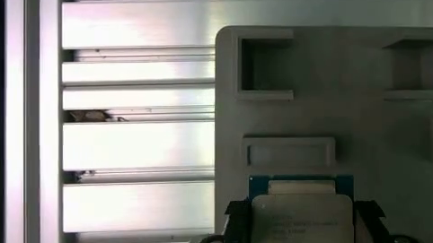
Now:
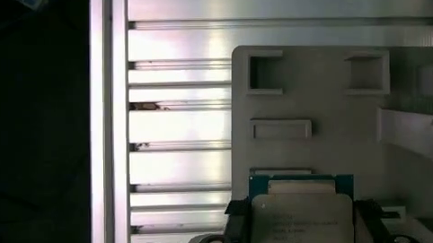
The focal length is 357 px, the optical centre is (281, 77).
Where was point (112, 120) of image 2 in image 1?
[38, 136]
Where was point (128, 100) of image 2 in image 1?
[63, 107]
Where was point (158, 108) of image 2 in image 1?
[109, 118]
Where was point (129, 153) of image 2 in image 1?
[63, 186]
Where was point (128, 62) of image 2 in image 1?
[62, 50]
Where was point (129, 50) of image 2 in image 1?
[64, 33]
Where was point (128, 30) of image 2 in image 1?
[62, 4]
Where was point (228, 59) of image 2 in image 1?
[212, 47]
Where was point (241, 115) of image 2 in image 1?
[229, 129]
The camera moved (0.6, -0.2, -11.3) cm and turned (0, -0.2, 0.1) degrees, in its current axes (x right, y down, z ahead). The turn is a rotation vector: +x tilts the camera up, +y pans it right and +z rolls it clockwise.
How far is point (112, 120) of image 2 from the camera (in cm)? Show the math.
Match in image 1: (38, 136)
Lens distortion: small
With the camera's turn undone = (38, 136) rotated by (0, 0.2, -0.1) degrees = (40, 136)
Parallax in x = 40 − 112 = -72 px
Pixels from centre = 40 − 281 = -241 px
Depth = (focal length × move right − pixels from centre × move ahead) ÷ parallax = (357 × 0.6 − (-241) × (-11.3)) ÷ (-72) = (214.2 − 2723.3) ÷ (-72) = -2509.1 ÷ (-72) = 34.8 cm
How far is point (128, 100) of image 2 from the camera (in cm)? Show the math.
Match in image 1: (63, 107)
Lens distortion: small
With the camera's turn undone = (63, 107) rotated by (0, 0.2, -0.1) degrees = (65, 107)
Parallax in x = 65 − 128 = -63 px
Pixels from centre = 65 − 281 = -216 px
Depth = (focal length × move right − pixels from centre × move ahead) ÷ parallax = (357 × 0.6 − (-216) × (-11.3)) ÷ (-63) = (214.2 − 2440.8) ÷ (-63) = -2226.6 ÷ (-63) = 35.3 cm
